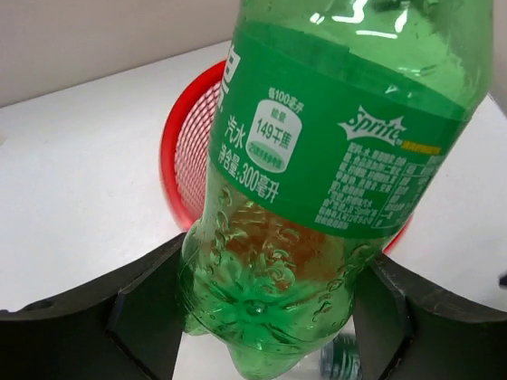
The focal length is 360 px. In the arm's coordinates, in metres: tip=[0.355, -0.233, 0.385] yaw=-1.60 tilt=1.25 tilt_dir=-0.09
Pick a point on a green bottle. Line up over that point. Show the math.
Green bottle: at (355, 81)
Where the gripper would land: (270, 242)
Error right in the image ≈ 0.004 m
Error up in the image ≈ 0.010 m
Image right, in the arm's axes = (cos(yaw), sin(yaw)) = (cos(-1.60), sin(-1.60)) = (-0.029, -1.000)
Image up, in the arm's axes = (-sin(yaw), cos(yaw)) = (1.000, -0.029)
Move = error right × image right + error up × image up = 0.004 × (-0.029, -1.000) + 0.010 × (1.000, -0.029) = (0.010, -0.004) m
New position = tip + move = (0.355, -0.233) + (0.010, -0.004) = (0.365, -0.237) m
Distance to move = √(0.010² + (-0.004)²) = 0.011 m
Lined up before the move (within 0.02 m)? 0.011 < 0.02, so yes
